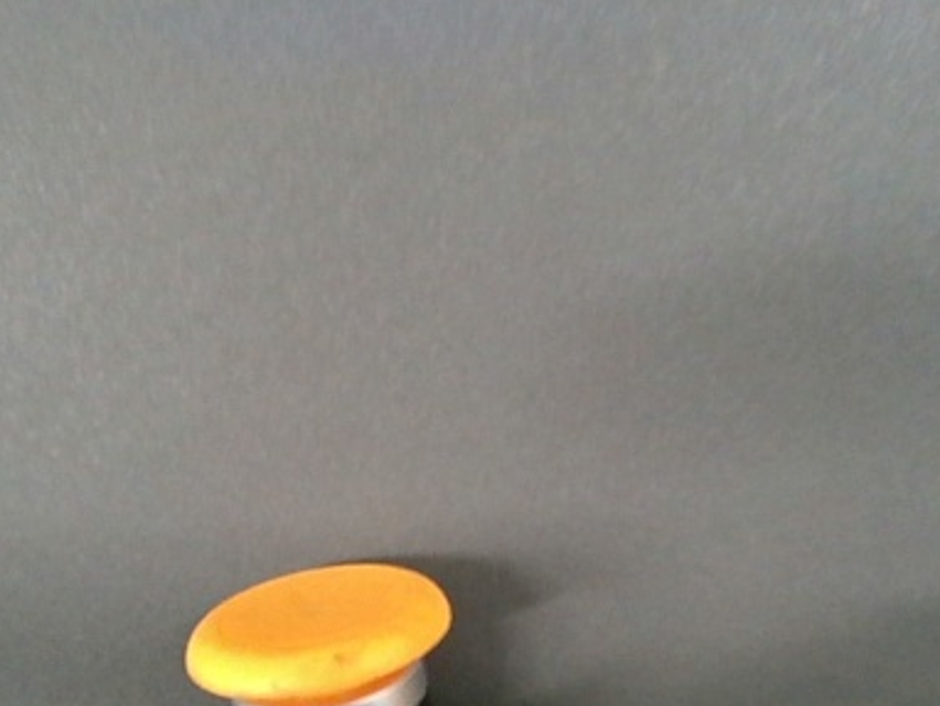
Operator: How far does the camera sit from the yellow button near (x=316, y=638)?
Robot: 0.139 metres
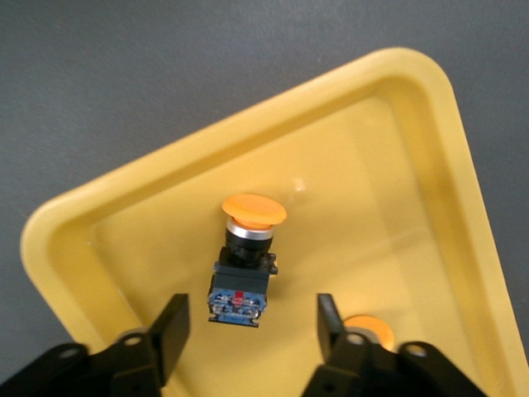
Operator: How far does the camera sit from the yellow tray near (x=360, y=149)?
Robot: 0.210 metres
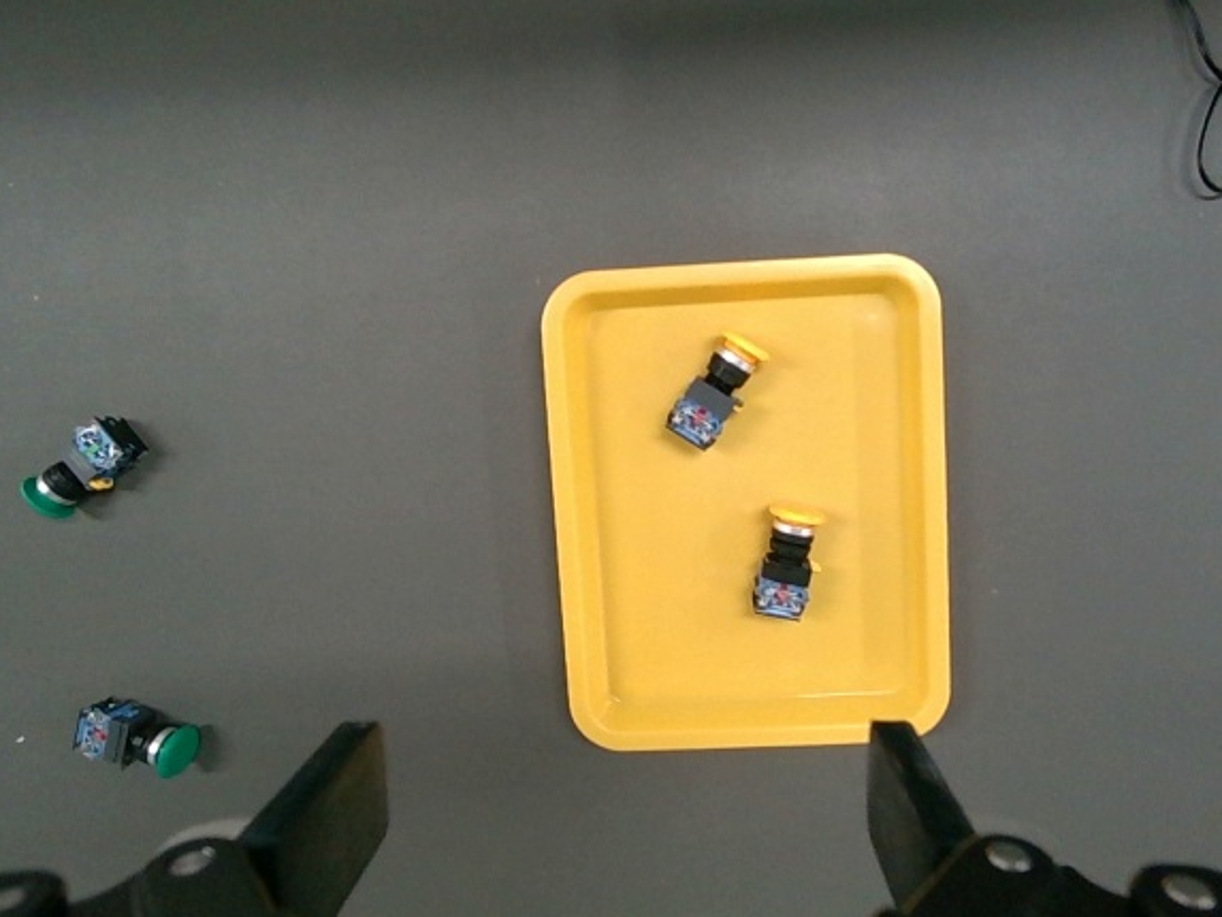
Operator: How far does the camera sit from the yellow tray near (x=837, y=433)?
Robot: 0.579 metres
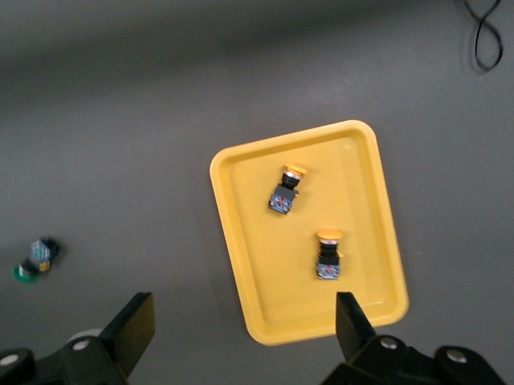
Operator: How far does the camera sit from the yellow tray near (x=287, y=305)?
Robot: 0.538 metres
